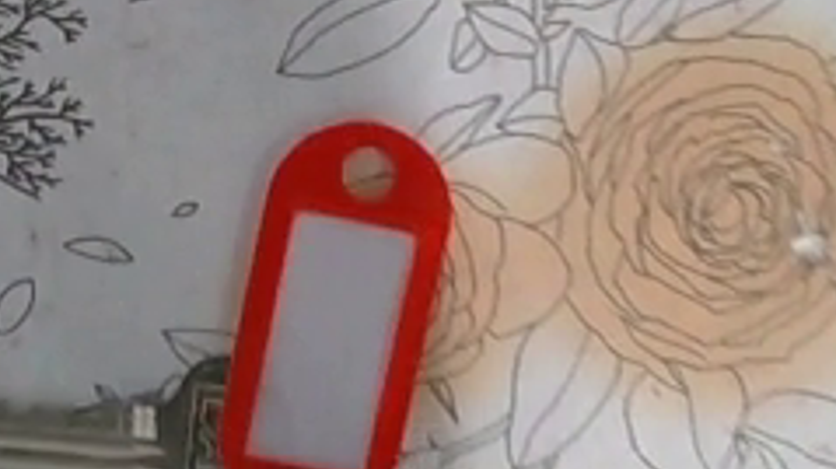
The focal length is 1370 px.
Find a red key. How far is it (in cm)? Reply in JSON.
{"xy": [351, 243], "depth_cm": 15.9}
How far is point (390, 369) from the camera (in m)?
0.162
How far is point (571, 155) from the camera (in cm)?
16.3
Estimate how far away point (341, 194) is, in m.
0.159
